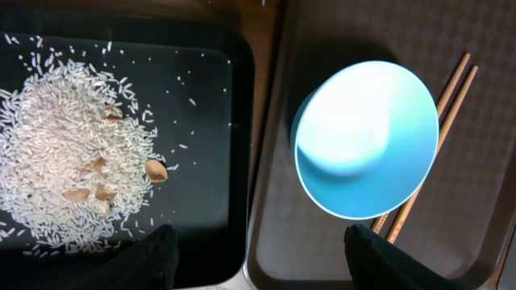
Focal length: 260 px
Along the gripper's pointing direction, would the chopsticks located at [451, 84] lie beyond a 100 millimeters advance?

Yes

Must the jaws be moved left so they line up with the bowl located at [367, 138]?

No

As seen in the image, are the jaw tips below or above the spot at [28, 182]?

Below

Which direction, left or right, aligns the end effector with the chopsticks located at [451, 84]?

Right

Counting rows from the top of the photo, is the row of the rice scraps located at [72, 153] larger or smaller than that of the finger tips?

Smaller

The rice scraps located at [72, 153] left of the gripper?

Yes

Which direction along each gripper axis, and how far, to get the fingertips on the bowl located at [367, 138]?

Right: 99 millimeters, down: 28 millimeters, forward: 149 millimeters

